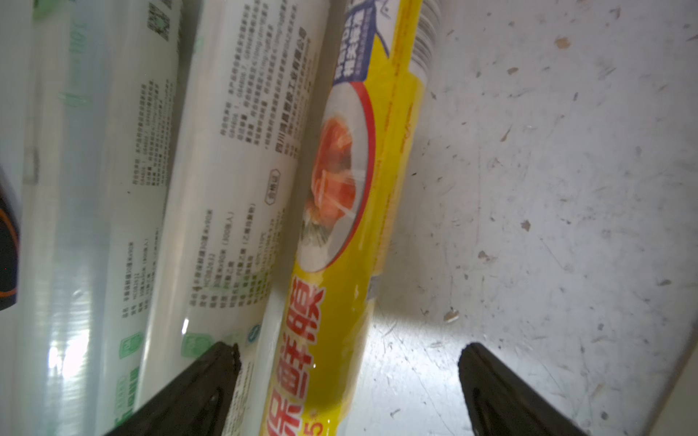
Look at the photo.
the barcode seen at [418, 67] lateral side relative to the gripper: Right.
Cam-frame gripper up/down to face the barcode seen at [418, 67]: Up.
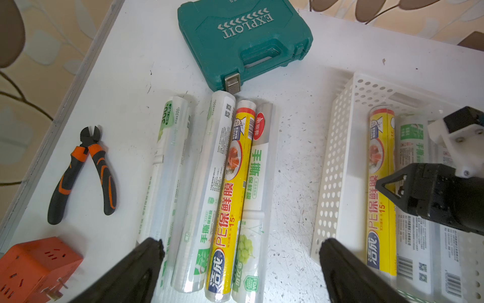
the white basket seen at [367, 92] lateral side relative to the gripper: Right.
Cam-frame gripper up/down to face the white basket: Up.
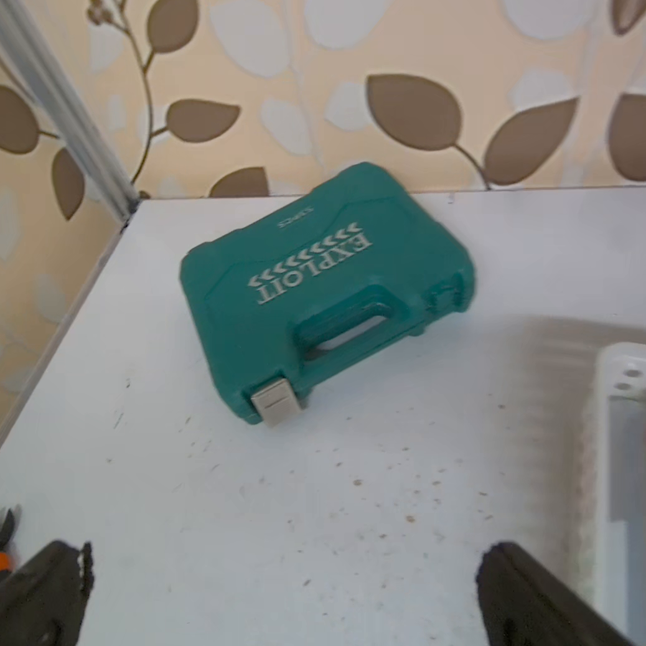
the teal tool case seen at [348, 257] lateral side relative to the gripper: Right.
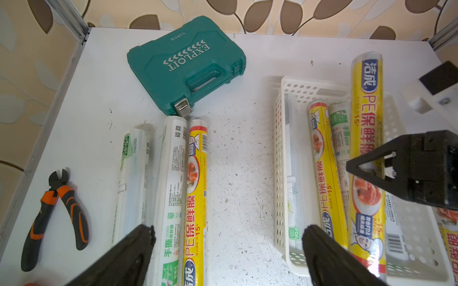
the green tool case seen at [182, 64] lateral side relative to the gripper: Left.
